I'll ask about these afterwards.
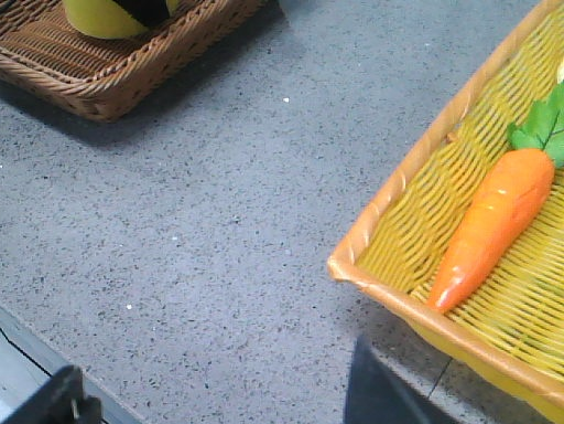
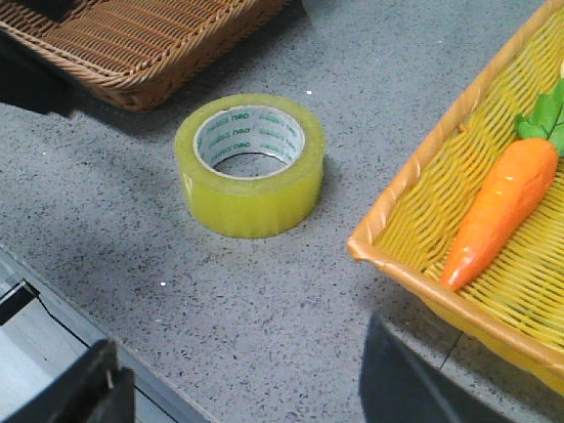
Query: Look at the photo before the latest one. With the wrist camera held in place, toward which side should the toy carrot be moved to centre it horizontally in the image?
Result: left
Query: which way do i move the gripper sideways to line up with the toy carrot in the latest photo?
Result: right
